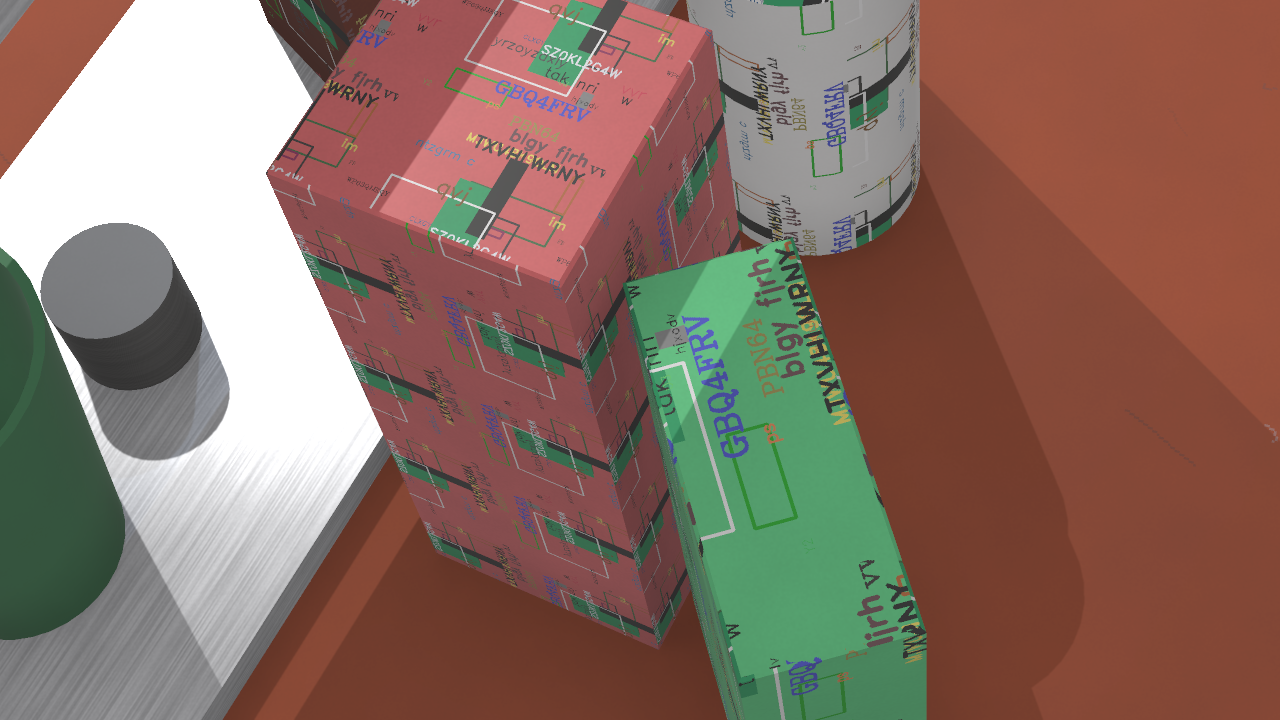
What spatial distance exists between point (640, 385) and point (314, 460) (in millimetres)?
161

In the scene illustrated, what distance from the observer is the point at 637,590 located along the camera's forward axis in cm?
60.9

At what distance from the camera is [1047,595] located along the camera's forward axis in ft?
2.097

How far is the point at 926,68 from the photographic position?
0.729 meters

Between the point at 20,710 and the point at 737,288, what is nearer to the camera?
the point at 737,288

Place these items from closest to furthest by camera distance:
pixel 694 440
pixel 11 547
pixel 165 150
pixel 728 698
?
1. pixel 694 440
2. pixel 728 698
3. pixel 11 547
4. pixel 165 150

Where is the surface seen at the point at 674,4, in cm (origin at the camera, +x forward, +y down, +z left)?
(75.1, -11.5, -1.1)

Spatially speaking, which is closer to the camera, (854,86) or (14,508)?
(14,508)

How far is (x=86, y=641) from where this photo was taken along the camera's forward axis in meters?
0.651

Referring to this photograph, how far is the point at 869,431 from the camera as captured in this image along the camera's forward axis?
669 mm

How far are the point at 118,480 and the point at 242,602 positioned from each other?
0.187 feet

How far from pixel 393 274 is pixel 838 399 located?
103 mm

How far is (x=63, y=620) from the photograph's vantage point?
25.65 inches

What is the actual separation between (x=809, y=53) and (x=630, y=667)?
176 mm

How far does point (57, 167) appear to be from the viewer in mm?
732

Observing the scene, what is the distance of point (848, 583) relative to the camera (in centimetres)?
45.6

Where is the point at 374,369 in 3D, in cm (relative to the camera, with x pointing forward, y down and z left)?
(56.2, 0.2, 6.4)
